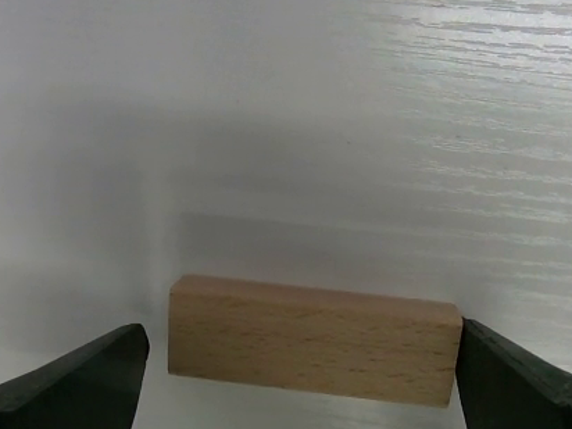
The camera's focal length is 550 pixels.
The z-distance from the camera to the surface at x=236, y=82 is 14.3 centimetres.
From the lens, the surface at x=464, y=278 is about 14.4 centimetres away.
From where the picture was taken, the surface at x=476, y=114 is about 13.6 centimetres away.
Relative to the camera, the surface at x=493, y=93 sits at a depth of 13.5 centimetres.
